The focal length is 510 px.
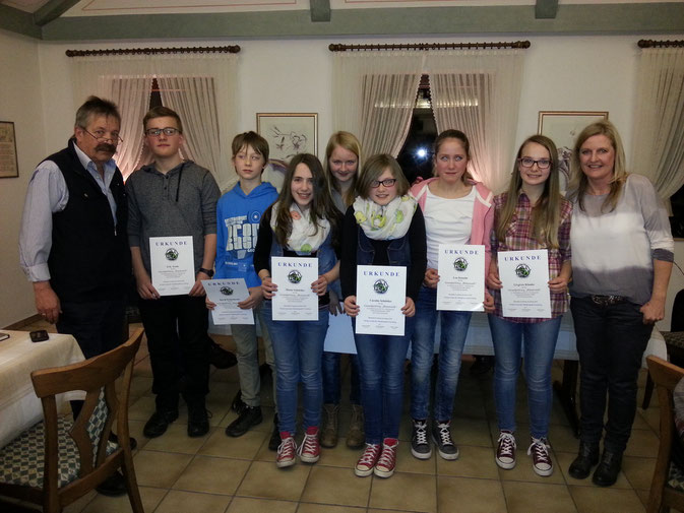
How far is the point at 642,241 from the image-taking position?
2.12 metres

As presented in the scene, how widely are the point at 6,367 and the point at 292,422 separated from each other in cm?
122

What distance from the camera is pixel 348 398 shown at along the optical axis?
3230 mm

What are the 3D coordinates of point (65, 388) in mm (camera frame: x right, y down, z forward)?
(-792, 379, 1470)

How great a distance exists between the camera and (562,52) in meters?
4.63

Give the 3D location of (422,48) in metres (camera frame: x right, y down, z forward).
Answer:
(0.73, -1.91, 4.69)

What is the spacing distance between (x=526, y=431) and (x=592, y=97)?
3.29 metres

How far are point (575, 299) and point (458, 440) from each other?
101cm

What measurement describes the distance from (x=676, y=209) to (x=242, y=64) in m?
4.37

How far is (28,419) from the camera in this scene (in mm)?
1754

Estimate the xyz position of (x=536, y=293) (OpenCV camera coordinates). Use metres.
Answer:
(0.82, 0.15, 2.16)

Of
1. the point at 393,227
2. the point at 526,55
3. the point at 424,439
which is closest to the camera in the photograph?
the point at 393,227

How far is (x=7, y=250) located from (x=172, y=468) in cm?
352

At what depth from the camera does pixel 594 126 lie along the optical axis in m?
2.12

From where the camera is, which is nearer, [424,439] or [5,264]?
[424,439]

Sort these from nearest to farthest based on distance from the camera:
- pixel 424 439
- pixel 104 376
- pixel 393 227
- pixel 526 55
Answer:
pixel 104 376, pixel 393 227, pixel 424 439, pixel 526 55

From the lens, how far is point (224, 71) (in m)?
4.98

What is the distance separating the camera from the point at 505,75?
467 centimetres

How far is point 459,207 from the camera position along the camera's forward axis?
7.28ft

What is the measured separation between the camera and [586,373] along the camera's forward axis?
7.44ft

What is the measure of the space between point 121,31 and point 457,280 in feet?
14.5

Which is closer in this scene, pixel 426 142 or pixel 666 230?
pixel 666 230

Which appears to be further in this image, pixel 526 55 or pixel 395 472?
pixel 526 55
